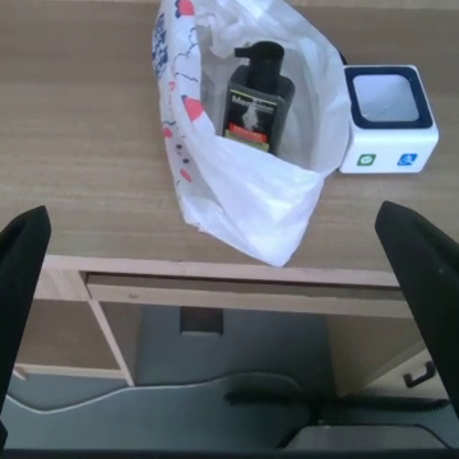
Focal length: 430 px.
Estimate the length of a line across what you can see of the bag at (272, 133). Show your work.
True size ≈ 19.0 cm
Edges: (162, 133), (348, 133)
Apparent size = 348 - 162 = 186 px
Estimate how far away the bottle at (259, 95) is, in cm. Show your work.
True size ≈ 5.9 cm
Edges: (228, 89), (291, 101)
Apparent size = √((291 - 228)² + (101 - 89)²) = 64 px
Depth = focal length · true size / apparent size = 430 · 5.9 / 64 = 39.6 cm
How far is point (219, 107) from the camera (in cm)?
51.3
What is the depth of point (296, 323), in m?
1.071
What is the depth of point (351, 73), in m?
0.454
